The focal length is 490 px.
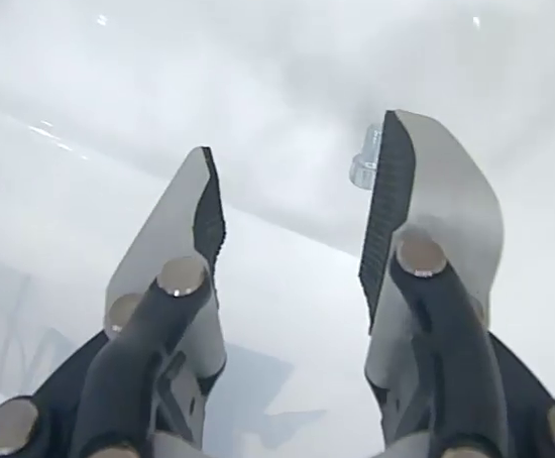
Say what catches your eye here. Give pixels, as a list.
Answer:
- small silver bolt (365,161)

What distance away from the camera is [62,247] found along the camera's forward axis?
27.0 cm

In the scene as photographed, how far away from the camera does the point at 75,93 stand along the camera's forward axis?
0.191 metres

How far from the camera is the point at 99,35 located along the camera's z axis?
0.551 feet

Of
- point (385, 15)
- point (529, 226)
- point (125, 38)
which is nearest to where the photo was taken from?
point (385, 15)

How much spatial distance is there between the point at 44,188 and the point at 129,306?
17.5cm

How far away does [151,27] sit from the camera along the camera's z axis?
0.162 meters

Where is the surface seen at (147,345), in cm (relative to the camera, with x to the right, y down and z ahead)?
(-2.0, 1.8, 8.0)

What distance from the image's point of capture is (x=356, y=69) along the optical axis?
160 millimetres

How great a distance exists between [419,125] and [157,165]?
13.8 centimetres

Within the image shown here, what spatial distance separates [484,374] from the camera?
0.238 feet

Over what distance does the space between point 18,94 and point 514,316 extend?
0.251 meters

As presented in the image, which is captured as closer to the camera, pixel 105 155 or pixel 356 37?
pixel 356 37

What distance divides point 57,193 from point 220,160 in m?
0.088

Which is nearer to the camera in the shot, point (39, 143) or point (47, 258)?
point (39, 143)

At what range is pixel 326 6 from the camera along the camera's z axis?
144mm

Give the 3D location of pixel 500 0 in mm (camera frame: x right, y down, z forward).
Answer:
(66, -66, 131)

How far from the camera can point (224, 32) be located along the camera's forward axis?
0.158 metres
